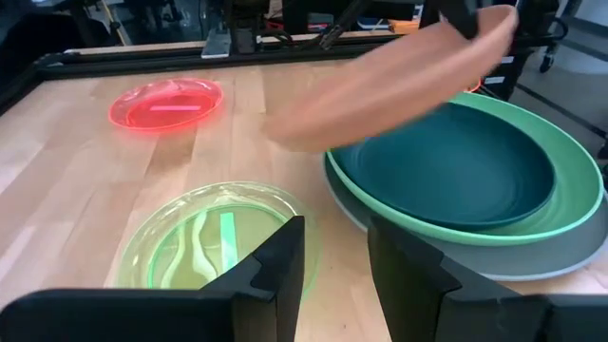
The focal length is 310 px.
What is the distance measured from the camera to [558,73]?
9.034ft

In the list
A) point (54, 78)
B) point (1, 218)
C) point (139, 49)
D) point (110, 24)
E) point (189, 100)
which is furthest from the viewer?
point (110, 24)

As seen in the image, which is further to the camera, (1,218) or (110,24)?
(110,24)

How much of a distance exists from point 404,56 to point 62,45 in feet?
7.64

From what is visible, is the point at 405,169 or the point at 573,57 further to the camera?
the point at 573,57

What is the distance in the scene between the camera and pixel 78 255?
266 millimetres

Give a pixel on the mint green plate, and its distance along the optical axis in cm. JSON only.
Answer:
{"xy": [570, 190], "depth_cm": 27.1}

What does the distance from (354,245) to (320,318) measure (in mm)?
72

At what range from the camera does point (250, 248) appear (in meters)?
0.27

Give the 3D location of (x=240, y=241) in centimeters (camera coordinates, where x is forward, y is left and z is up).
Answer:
(27.6, 5.9, -6.1)

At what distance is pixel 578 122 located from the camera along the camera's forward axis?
6.917ft

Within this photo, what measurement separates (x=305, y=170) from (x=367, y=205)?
9.6 centimetres

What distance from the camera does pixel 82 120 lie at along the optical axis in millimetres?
445

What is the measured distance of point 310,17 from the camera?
945mm

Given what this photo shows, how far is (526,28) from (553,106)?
2.13m

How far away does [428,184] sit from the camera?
30.8cm

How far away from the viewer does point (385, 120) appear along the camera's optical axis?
191 millimetres

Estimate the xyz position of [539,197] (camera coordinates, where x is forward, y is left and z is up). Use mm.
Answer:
(265, -202, -20)

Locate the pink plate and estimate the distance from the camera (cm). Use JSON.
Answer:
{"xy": [167, 101], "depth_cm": 48.3}
